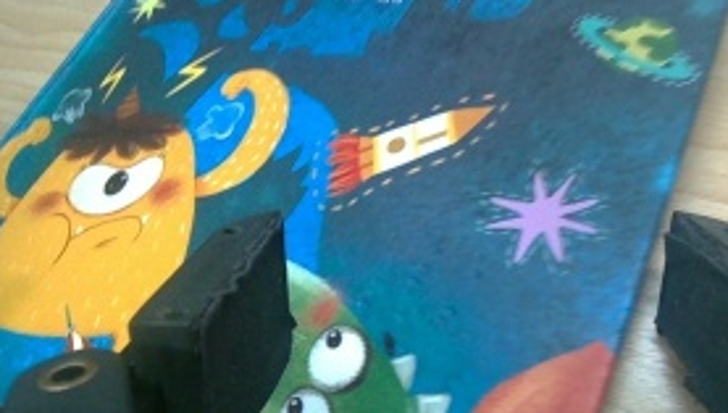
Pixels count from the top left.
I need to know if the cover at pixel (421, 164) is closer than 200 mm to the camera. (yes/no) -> yes
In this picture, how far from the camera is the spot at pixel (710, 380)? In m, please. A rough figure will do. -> approx. 0.07 m
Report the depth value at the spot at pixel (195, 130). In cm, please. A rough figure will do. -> approx. 17 cm
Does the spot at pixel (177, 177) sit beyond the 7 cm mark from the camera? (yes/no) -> yes
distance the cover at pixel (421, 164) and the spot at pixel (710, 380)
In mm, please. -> approx. 74 mm
